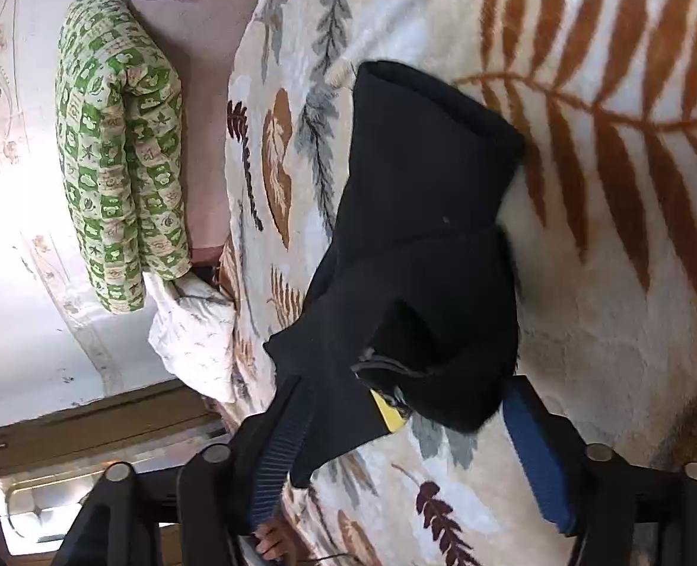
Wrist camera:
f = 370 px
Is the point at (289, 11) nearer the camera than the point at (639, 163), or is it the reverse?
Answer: That's the point at (639, 163).
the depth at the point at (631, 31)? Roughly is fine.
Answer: Estimated at 7 centimetres.
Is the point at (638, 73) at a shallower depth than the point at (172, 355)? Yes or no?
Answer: Yes
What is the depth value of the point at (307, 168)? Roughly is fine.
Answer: 31 centimetres, roughly.
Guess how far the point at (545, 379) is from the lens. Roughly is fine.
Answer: Looks like 13 centimetres.
